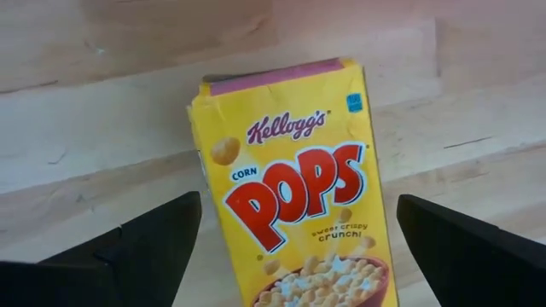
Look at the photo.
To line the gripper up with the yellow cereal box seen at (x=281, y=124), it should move 0.7 cm to the left and 2.9 cm up.
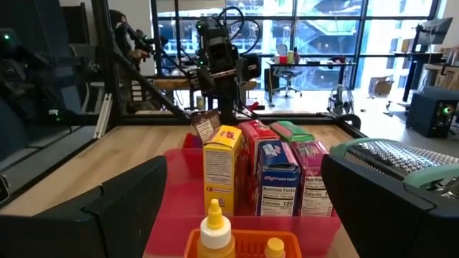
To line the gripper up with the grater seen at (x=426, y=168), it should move 20.7 cm to the right and 7.6 cm down.
